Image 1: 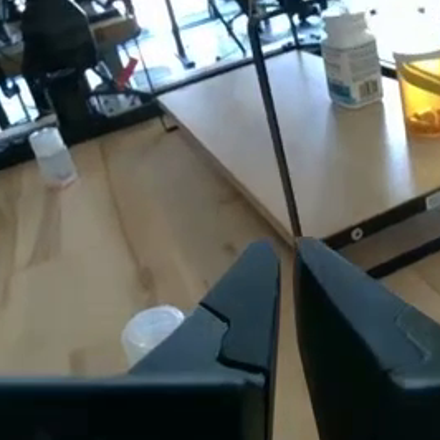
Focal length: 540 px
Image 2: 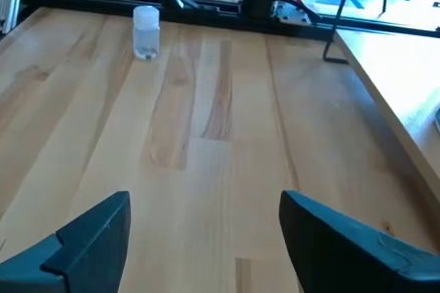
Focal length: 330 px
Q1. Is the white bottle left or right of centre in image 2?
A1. left

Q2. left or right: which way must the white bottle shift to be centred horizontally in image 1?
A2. left

